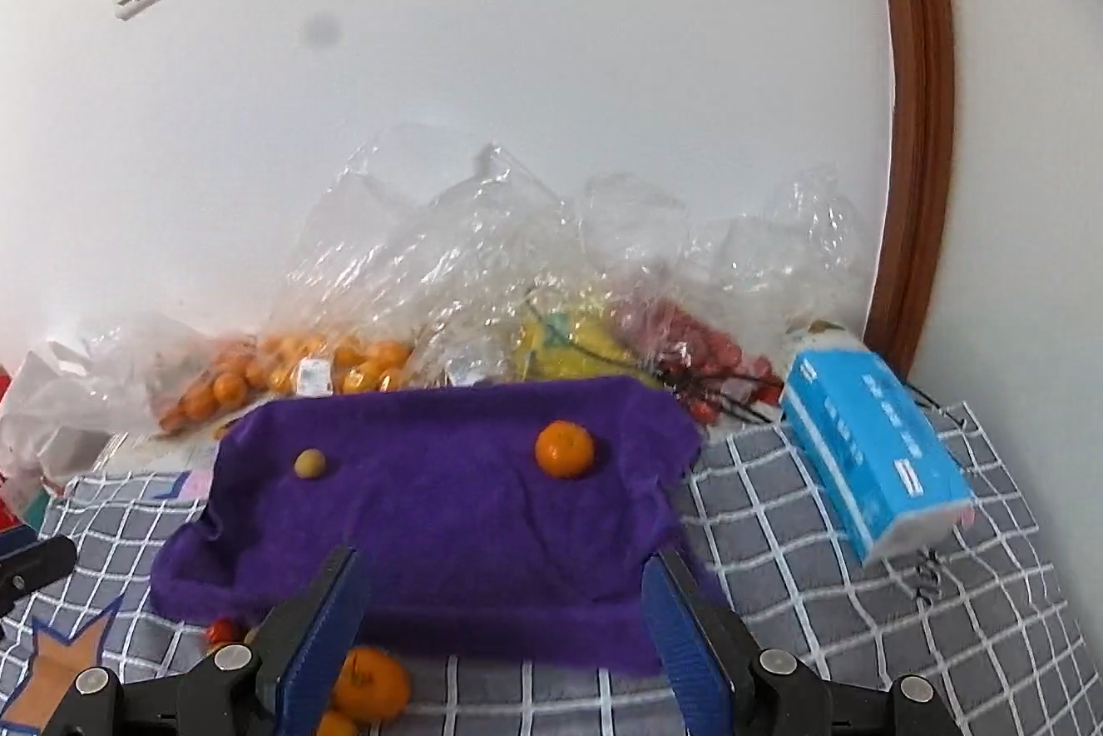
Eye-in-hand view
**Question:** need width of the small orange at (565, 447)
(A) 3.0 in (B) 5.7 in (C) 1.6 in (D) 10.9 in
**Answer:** (C)

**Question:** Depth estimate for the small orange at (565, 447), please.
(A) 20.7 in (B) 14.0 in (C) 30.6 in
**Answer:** (B)

